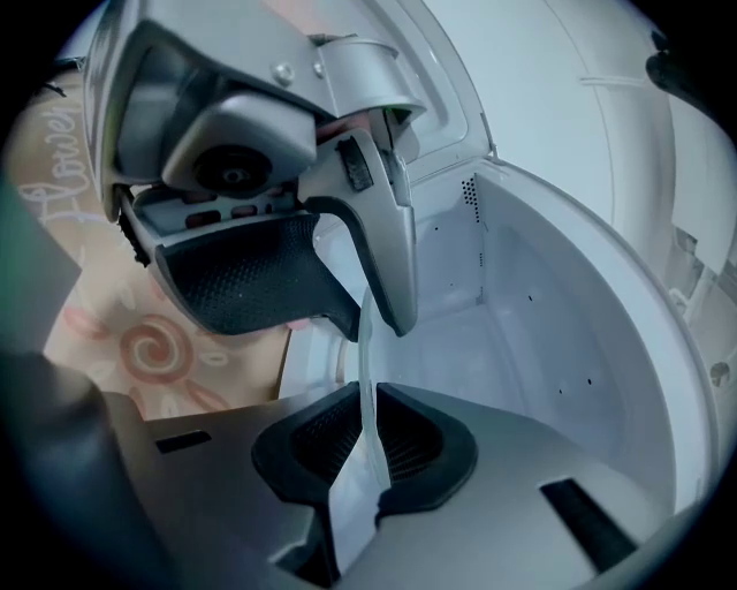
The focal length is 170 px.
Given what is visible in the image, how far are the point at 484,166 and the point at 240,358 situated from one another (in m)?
0.270

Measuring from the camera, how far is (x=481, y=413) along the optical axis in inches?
1.92

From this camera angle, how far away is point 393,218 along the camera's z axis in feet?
0.264

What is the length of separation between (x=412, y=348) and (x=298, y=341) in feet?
0.844

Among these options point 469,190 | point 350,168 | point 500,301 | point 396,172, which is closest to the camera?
point 350,168

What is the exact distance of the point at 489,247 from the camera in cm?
18.9

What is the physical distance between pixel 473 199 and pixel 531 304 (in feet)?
0.434

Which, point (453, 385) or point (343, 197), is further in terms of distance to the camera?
point (453, 385)

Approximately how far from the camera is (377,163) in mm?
67

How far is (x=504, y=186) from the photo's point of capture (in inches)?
4.14

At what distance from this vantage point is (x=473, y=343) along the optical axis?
28.0 centimetres

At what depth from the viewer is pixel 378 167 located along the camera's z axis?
0.069 m

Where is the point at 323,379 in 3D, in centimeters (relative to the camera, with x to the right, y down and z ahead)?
(-3.4, 5.8, 11.4)

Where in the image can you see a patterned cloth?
(151, 345)

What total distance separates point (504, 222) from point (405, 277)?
124 mm

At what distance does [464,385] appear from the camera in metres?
0.249

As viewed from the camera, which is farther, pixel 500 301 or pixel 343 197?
pixel 500 301

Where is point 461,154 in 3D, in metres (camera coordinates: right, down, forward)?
(0.085, -0.135, 0.127)
